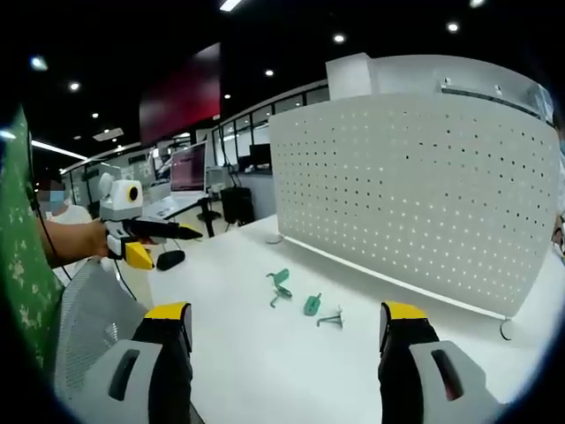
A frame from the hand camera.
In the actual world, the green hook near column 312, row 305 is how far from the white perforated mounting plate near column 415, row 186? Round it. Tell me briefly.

About 27 centimetres, straight-line.

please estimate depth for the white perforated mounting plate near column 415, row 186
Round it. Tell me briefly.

About 26 centimetres.

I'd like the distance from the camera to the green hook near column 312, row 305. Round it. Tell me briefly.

About 31 centimetres.

